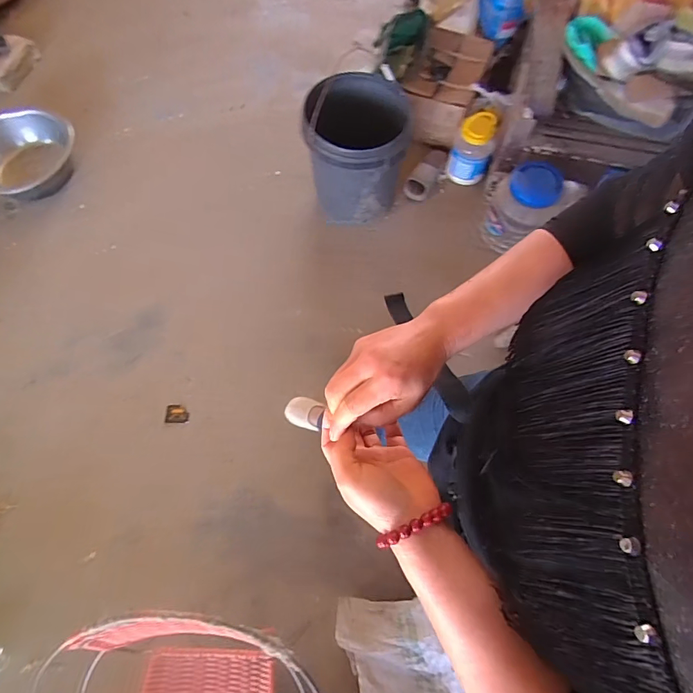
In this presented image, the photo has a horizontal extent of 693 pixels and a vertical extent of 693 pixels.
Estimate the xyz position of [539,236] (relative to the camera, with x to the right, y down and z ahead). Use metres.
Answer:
(0.182, -0.104, 0.395)

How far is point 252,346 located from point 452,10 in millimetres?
1538

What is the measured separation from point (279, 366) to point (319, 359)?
15.0 cm

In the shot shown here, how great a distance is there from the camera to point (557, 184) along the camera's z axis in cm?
138.0

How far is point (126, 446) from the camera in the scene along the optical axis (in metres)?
1.36

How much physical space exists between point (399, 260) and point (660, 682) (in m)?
1.58

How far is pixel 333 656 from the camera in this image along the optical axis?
3.701 ft

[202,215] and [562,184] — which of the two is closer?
[562,184]

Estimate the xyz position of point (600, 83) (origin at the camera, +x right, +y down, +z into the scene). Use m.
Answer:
(0.702, -0.725, 1.151)

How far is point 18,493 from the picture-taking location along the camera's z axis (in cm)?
131.7

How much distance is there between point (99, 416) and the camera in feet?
4.54

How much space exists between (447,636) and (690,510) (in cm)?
20.3

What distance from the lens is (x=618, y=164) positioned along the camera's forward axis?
55.09 inches

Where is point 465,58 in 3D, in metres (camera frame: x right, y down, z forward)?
(0.512, -1.244, 1.798)

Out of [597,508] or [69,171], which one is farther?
[69,171]

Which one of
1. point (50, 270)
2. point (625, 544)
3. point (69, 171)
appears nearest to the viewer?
point (625, 544)

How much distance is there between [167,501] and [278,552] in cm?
38.7

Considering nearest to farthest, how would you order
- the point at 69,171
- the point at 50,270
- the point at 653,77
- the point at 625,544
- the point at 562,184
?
1. the point at 625,544
2. the point at 653,77
3. the point at 562,184
4. the point at 50,270
5. the point at 69,171

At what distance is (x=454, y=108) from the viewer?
5.414 ft

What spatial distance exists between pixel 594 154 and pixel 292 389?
4.310 ft

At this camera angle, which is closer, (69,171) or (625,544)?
(625,544)

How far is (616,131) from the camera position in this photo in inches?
55.75

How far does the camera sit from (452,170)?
1.68 metres
